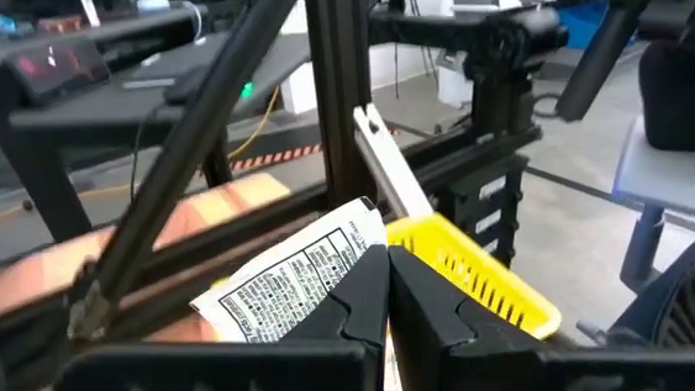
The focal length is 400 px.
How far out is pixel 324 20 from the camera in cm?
27.6

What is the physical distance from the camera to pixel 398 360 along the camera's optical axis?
88 millimetres

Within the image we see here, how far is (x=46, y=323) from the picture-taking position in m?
0.25

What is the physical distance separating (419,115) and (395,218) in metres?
2.42

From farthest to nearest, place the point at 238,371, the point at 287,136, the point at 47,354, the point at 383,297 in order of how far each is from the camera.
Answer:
the point at 287,136 → the point at 47,354 → the point at 383,297 → the point at 238,371

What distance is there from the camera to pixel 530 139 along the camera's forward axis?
0.48 metres

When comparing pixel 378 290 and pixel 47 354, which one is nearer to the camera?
pixel 378 290

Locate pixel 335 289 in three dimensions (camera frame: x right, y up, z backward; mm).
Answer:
(-2, -18, -77)

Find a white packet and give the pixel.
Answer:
(303, 274)

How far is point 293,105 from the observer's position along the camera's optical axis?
8.447 ft

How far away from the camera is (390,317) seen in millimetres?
89

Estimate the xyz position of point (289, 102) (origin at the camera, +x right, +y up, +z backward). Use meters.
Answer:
(-0.372, 0.595, -2.570)

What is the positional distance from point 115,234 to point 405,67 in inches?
129.58

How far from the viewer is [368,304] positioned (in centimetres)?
7.1

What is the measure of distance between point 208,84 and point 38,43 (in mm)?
540

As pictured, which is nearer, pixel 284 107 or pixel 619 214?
pixel 619 214

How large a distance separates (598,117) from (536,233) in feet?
4.58

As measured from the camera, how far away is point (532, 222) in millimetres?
1570
